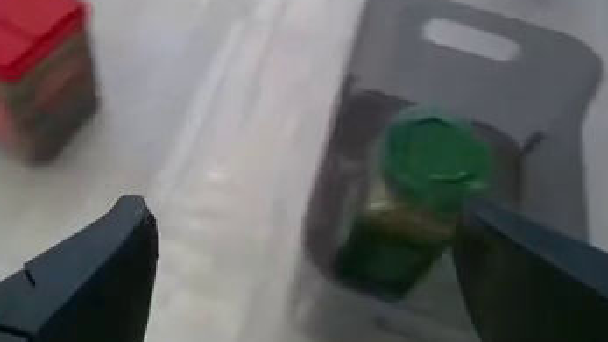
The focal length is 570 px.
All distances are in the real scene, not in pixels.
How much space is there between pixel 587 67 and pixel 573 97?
1.9 cm

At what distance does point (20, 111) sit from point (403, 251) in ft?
0.653

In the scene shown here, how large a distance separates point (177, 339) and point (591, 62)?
0.271 m

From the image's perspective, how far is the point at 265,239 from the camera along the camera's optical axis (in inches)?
12.59

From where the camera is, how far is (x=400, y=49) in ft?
1.202

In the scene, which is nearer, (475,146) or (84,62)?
(475,146)

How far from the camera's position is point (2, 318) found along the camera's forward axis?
0.060 m

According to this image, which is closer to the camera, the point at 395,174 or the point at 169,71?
the point at 395,174

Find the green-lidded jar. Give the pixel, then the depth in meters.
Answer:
[416, 200], 0.228 meters

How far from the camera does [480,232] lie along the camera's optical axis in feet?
0.318

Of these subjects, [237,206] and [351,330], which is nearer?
[351,330]

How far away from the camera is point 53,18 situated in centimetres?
27.1

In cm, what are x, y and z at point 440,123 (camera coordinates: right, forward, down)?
(5.5, 23.8, -2.0)

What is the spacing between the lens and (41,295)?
0.065 metres

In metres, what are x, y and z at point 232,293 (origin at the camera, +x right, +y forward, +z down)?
(-0.038, 0.300, 0.064)

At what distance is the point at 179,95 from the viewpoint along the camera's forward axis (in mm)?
365

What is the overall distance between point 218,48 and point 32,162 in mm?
151

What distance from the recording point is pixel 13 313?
0.062 metres
